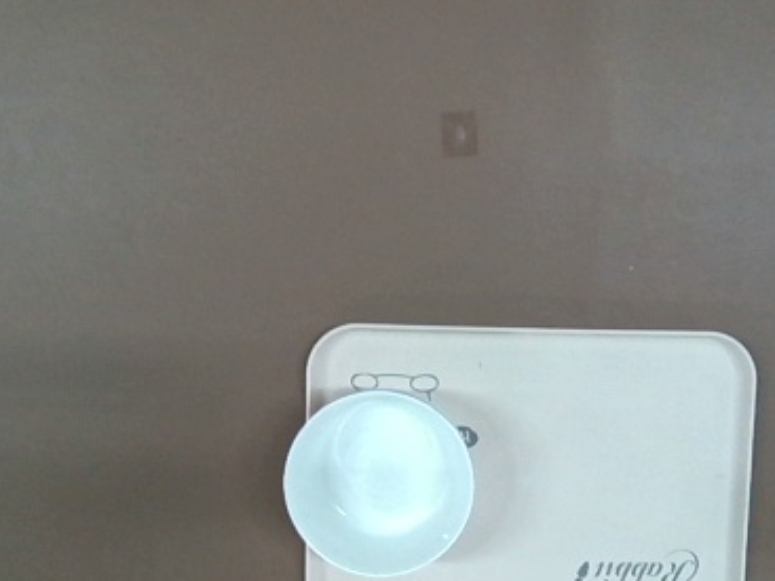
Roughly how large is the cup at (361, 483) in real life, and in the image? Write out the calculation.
Actual span ≈ 11.8 cm
Edge pixels: (284, 483), (471, 483)
Span in the image = 471 − 284 = 187 px
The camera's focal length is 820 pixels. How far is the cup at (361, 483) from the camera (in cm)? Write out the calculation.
Distance = focal length × actual span ÷ span in the image = 820 × 11.8 ÷ 187 = 51.7 cm
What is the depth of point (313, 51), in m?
0.542
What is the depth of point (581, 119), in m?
0.547
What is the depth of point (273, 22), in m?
0.541
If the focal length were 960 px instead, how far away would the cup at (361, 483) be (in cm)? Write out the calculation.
Distance = focal length × actual span ÷ span in the image = 960 × 11.8 ÷ 187 = 60.6 cm
